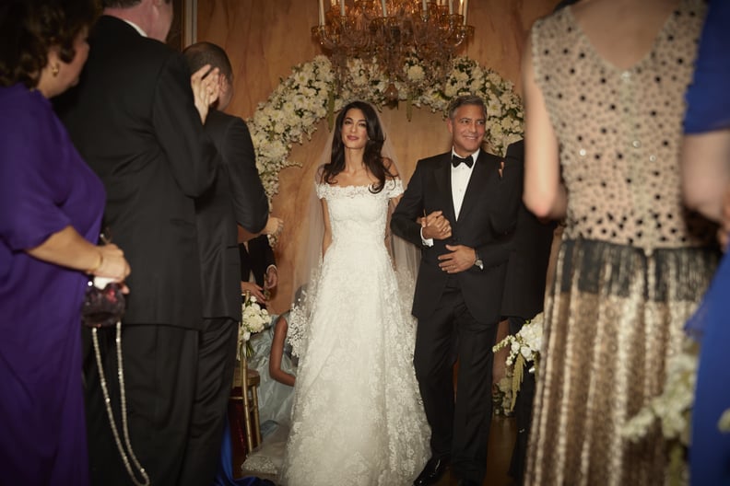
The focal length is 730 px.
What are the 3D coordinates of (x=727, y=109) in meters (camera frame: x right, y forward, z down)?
(0.75, 1.51, -0.27)

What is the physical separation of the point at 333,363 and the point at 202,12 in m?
4.06

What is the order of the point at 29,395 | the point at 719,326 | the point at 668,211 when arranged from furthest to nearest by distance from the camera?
1. the point at 29,395
2. the point at 668,211
3. the point at 719,326

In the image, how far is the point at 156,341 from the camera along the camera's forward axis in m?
2.79

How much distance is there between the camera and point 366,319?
15.4 feet

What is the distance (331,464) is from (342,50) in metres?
3.25

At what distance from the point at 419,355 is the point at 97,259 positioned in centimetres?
277

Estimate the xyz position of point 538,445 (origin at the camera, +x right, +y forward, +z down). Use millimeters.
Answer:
(466, 1969, 542)

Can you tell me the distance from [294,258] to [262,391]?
1.63 metres

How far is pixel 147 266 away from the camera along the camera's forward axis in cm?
274

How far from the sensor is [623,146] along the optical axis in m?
1.84

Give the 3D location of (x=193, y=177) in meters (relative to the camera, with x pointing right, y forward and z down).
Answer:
(-0.65, 2.77, -0.25)

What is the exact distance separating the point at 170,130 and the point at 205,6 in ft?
15.6

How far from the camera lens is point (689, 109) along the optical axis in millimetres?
1575

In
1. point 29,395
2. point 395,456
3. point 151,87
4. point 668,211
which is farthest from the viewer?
point 395,456

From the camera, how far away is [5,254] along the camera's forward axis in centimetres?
217

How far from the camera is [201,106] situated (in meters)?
3.01

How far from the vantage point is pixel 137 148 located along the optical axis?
274cm

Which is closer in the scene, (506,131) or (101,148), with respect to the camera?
(101,148)

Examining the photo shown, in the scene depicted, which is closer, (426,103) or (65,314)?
(65,314)

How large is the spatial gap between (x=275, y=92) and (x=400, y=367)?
2813mm

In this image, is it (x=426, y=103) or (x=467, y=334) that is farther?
(x=426, y=103)

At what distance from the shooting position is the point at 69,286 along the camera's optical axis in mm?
2340
